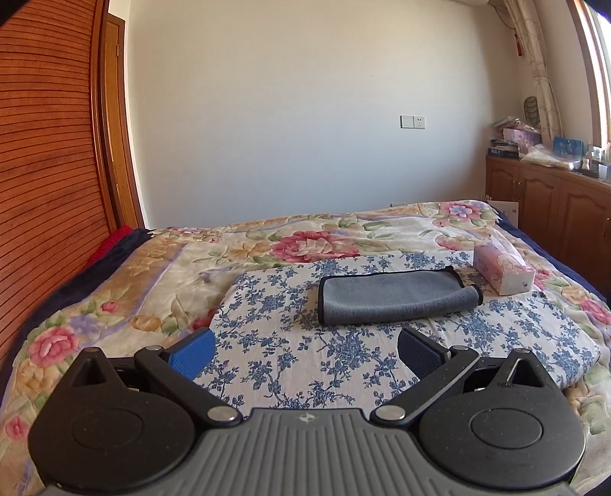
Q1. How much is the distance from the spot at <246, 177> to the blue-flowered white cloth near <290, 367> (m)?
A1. Straight line: 1.547 m.

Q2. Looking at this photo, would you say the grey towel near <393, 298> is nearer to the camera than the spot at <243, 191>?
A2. yes

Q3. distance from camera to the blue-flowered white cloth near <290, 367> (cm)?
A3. Approximately 36.8 cm.

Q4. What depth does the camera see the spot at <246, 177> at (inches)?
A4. Its depth is about 67.1 in.

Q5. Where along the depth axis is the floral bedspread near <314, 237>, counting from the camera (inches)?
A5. That's 36.2 in.

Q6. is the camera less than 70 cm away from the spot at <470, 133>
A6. no

